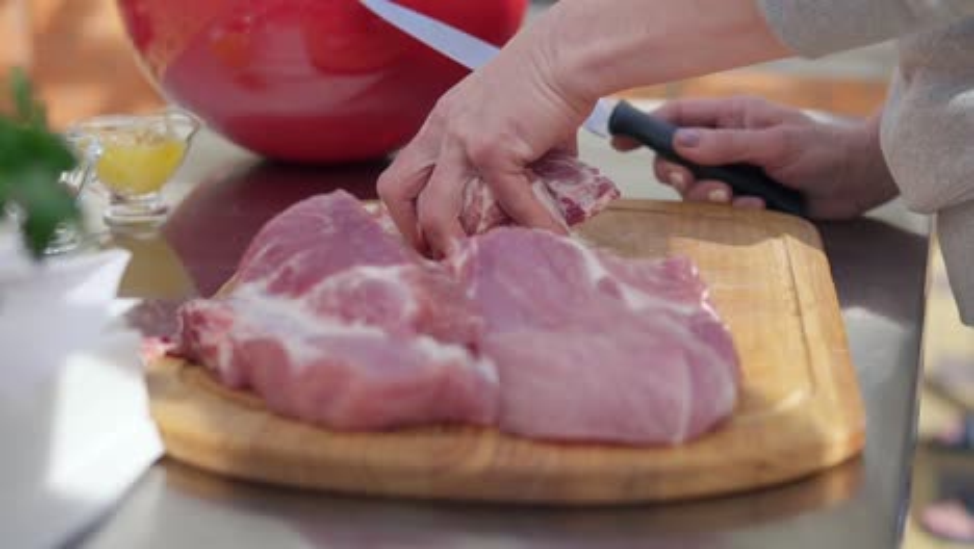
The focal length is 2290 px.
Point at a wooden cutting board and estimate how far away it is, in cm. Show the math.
Location: (523, 471)
Edge pixels: (180, 458), (841, 340)
Apparent size = sqrt((841 - 180)^2 + (458 - 340)^2) = 671 px
Physical size ≈ 32.0 cm
Distance from the camera = focal length * physical size / apparent size = 2290 * 32.0 / 671 = 109.2 cm
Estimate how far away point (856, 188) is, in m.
1.462
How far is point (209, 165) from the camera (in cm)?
157.0
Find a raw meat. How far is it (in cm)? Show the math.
Location: (467, 333)
Edge pixels: (188, 304), (737, 367)
Apparent size = sqrt((737 - 188)^2 + (367 - 304)^2) = 553 px
Physical size ≈ 26.9 cm
Distance from the camera = focal length * physical size / apparent size = 2290 * 26.9 / 553 = 111.4 cm
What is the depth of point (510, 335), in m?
1.109
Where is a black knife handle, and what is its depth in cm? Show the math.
Location: (725, 173)
Edge pixels: (612, 115), (804, 211)
Apparent size = sqrt((804 - 612)^2 + (211 - 115)^2) = 215 px
Physical size ≈ 13.6 cm
Distance from the camera = focal length * physical size / apparent size = 2290 * 13.6 / 215 = 144.9 cm
